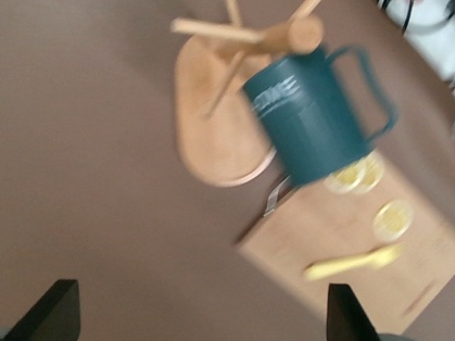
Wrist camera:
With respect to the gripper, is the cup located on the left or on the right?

right

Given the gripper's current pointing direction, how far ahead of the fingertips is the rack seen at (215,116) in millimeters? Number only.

414

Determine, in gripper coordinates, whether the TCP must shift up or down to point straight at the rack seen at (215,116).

up

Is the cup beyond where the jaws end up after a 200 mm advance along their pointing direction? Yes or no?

No.

